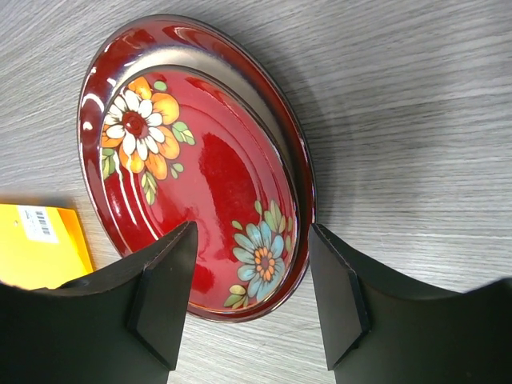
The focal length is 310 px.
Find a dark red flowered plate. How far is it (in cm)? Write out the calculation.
Location: (190, 136)
Edges: (126, 25), (268, 310)
Apparent size = sqrt((268 - 126)**2 + (310 - 25)**2) = 318 px
Actual size ~ 18.7 cm
Distance from the camera = focal length * actual size / apparent size = 310 * 18.7 / 318 = 18.2 cm
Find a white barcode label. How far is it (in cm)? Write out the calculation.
Location: (36, 223)
Edges: (29, 205), (43, 242)
Apparent size = sqrt((43 - 29)**2 + (242 - 205)**2) = 40 px
Actual size ~ 4.3 cm
Distance from the camera = focal length * actual size / apparent size = 310 * 4.3 / 40 = 33.3 cm
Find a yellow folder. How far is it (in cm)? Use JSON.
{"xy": [43, 248], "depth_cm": 35.5}
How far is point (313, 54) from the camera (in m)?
0.155
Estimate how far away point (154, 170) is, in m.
0.214
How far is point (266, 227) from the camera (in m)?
0.176
